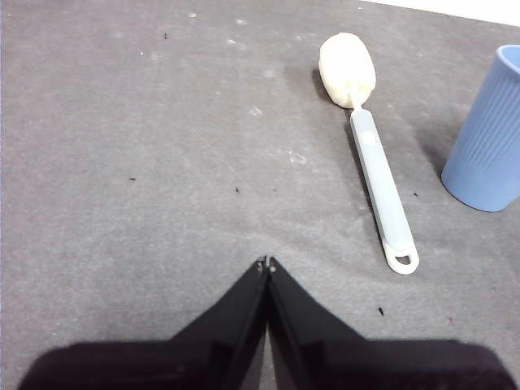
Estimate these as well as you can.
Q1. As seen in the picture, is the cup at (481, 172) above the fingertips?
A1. yes

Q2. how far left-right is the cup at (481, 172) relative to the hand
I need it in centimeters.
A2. right: 16.1 cm

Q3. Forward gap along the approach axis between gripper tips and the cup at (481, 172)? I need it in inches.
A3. 5.9 in

